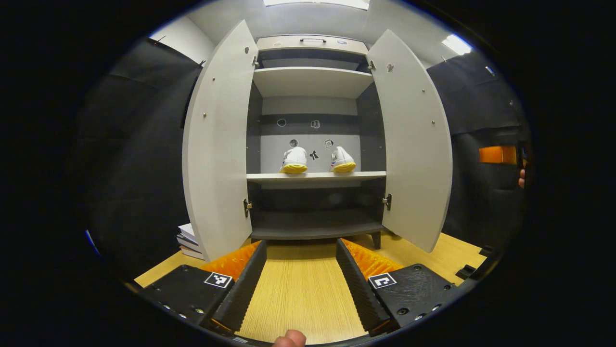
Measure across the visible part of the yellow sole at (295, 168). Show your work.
True size ≈ 6.5 cm
Edges: (281, 168), (306, 168)
Size in the image = 306 - 281 = 25 px
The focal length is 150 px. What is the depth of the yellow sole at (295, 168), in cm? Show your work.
Depth = focal length * true size / size in the image = 150 * 6.5 / 25 = 39.0 cm
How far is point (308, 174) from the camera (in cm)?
40.8
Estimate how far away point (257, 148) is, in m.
0.605
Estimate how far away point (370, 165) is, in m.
0.571
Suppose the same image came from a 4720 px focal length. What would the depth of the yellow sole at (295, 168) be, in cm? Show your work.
Depth = focal length * true size / size in the image = 4720 * 6.5 / 25 = 1227.2 cm
